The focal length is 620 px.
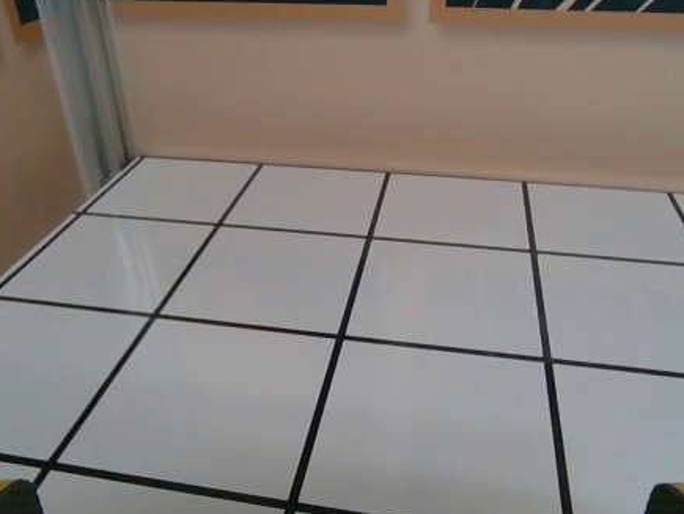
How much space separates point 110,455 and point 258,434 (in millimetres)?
60

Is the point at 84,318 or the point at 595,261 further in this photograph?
the point at 595,261

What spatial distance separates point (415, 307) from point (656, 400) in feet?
0.40

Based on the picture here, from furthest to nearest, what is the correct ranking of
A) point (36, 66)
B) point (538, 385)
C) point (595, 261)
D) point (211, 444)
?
point (36, 66)
point (595, 261)
point (538, 385)
point (211, 444)

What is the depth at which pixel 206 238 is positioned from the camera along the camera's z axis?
1.304 ft

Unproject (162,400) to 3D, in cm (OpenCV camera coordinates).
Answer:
(-8.0, 6.4, 27.4)

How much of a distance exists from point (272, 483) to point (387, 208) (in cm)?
23.6

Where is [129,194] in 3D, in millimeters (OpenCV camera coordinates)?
(-154, -45, 452)

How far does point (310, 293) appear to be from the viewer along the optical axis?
344 mm

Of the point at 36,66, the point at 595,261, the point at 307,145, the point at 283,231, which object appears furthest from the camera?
the point at 307,145

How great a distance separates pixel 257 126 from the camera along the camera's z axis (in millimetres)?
512

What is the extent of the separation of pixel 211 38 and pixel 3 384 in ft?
1.01

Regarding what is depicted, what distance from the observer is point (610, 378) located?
283 mm

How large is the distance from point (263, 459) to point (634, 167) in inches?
14.28

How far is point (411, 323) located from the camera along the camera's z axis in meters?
0.32

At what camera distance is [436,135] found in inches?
19.18

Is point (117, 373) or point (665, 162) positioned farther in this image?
point (665, 162)

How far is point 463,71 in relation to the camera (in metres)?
0.46

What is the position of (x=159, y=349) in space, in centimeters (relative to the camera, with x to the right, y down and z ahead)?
(-9.0, 4.6, 30.4)

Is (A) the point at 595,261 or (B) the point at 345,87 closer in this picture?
(A) the point at 595,261

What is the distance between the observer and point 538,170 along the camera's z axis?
1.581 ft

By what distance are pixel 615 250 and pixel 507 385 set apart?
0.15 meters

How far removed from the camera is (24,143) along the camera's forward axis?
0.43 metres
